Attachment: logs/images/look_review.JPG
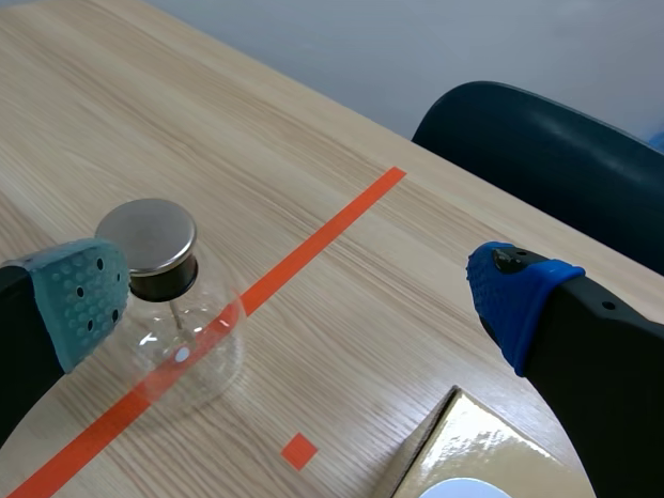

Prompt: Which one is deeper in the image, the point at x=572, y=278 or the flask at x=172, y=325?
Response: flask at x=172, y=325

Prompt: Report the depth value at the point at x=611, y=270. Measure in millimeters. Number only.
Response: 454

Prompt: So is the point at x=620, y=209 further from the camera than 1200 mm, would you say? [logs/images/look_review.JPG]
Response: No.

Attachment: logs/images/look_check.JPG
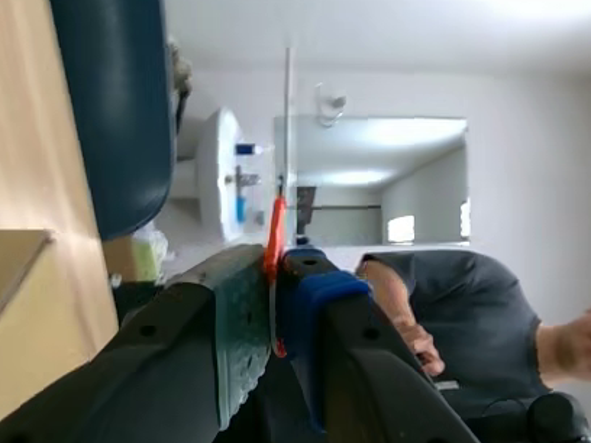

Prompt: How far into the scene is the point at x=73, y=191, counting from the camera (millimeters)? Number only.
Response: 527

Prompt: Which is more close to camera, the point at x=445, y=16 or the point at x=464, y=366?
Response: point at x=464, y=366

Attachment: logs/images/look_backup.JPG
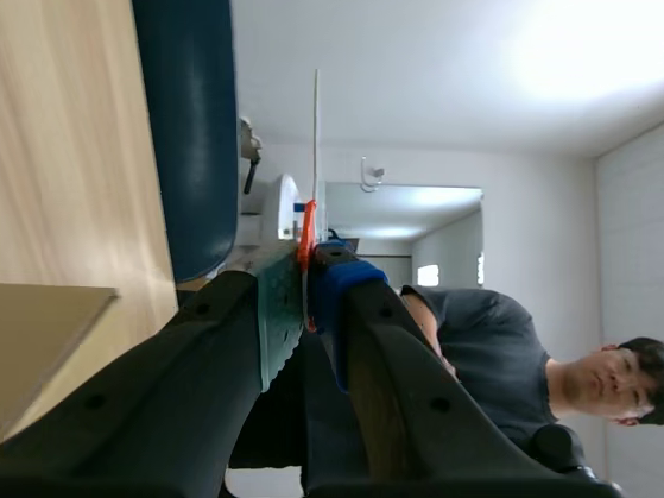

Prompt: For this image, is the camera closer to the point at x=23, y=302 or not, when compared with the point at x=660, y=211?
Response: Yes.

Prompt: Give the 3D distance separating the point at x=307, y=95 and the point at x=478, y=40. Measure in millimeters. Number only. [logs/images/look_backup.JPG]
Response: 821

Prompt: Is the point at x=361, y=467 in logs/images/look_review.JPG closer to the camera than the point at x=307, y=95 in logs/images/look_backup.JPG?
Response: Yes.

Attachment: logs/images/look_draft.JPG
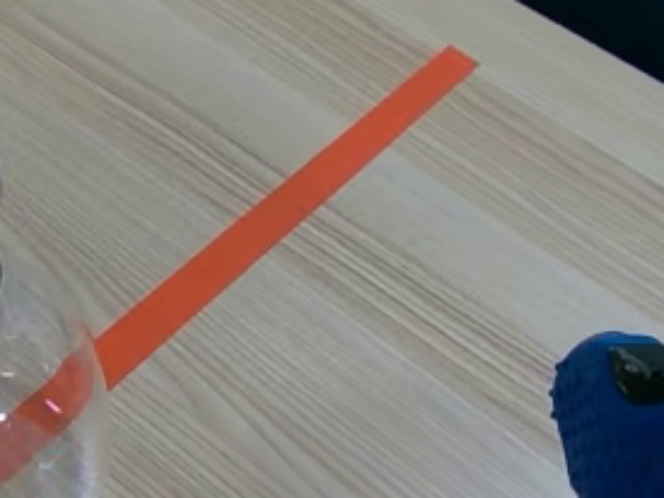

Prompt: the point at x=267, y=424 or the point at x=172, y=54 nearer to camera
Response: point at x=267, y=424

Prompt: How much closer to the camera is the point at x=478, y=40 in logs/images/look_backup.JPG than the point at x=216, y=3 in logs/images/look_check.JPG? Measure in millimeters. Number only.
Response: 465

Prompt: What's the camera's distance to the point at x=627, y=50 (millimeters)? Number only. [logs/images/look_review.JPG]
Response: 1221

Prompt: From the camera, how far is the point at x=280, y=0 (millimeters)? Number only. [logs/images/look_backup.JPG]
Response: 1510

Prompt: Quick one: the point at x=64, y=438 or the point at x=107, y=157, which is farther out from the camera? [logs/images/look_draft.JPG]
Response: point at x=107, y=157

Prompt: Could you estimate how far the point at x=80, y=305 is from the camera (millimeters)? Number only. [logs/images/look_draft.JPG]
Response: 366

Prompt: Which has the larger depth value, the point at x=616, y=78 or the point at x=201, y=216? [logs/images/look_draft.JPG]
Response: point at x=616, y=78

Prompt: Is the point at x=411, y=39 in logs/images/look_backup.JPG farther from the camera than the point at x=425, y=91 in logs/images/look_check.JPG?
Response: No.

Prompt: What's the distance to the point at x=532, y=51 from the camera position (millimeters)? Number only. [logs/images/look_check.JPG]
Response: 2453

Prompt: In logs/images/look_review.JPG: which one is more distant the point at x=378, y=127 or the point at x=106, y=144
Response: point at x=378, y=127

